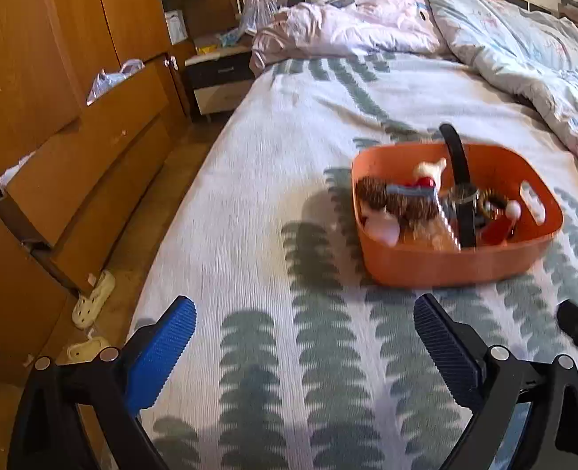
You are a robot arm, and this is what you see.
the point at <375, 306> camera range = 21.9 cm
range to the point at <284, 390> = 17.9 cm
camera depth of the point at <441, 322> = 8.4 cm
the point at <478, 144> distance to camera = 24.4 cm
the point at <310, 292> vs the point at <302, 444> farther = The point at <310, 292>
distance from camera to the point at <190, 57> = 139.1 cm
